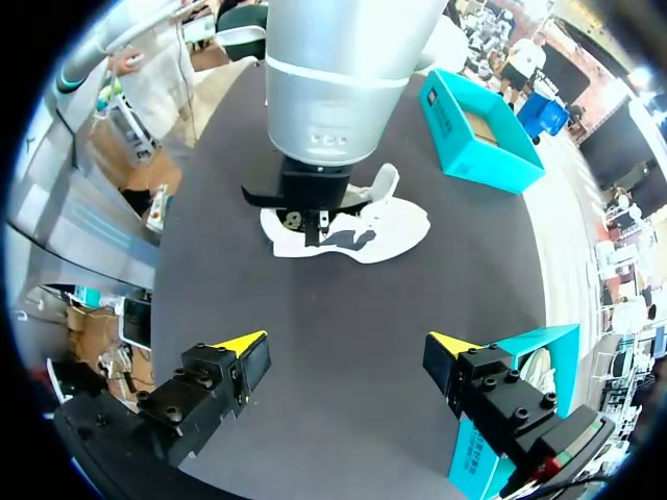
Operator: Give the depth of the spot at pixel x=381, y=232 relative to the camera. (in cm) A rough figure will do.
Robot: Looks like 35cm.
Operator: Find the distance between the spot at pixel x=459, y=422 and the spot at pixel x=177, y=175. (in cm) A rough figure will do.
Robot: Roughly 197cm.
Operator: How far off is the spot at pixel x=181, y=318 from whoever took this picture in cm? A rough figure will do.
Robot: Its depth is about 32cm.
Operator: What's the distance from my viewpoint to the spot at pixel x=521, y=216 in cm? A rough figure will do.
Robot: Depth: 50cm.
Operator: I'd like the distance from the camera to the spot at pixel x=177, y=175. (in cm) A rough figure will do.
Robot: Approximately 118cm.
